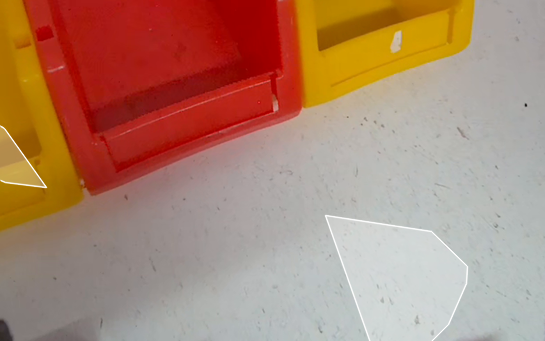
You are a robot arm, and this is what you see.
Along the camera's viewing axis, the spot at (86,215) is 0.25 m out.
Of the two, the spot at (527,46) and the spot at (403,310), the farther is the spot at (527,46).
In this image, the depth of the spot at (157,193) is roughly 0.26 m.
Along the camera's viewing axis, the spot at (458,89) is 0.32 m out.
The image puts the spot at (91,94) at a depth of 0.27 m.
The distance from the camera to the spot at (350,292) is 0.27 m.
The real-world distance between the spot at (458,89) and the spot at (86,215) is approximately 0.25 m.
